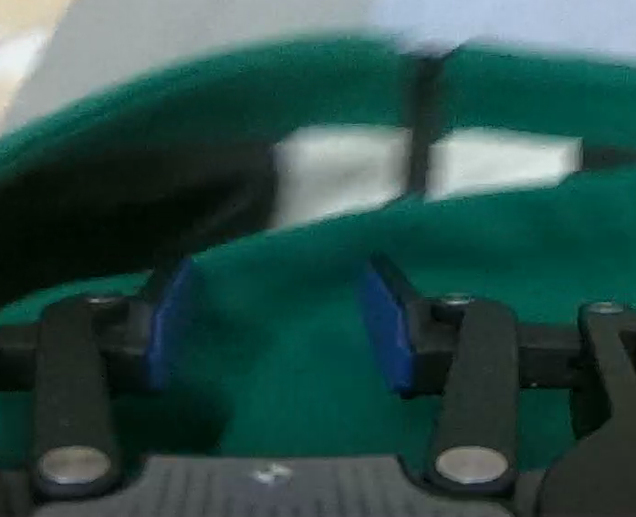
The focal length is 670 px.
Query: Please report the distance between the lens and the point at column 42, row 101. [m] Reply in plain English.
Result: The distance from the camera to the point at column 42, row 101 is 0.292m.
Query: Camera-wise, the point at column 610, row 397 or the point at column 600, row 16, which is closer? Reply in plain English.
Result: When the point at column 610, row 397 and the point at column 600, row 16 are compared by distance to the camera, the closer is the point at column 610, row 397.
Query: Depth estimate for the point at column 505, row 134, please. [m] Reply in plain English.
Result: The distance from the camera to the point at column 505, row 134 comes out to 0.229m.
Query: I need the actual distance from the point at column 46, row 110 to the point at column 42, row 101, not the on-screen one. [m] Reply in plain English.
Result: The real-world distance between the point at column 46, row 110 and the point at column 42, row 101 is approximately 0.006m.
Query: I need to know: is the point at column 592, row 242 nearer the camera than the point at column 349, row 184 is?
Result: Yes
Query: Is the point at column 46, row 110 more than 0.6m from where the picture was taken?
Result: No
